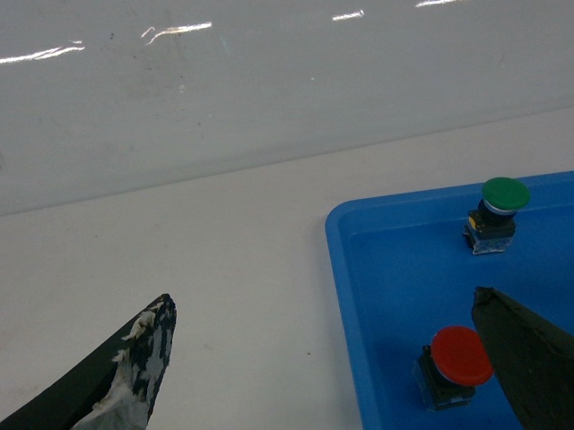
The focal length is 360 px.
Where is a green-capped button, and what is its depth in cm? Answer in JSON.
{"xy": [505, 193], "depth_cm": 31.0}
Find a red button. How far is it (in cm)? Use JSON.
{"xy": [457, 349], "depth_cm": 22.6}
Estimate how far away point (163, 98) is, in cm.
44.6
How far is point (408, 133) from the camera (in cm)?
51.7
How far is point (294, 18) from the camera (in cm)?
41.6
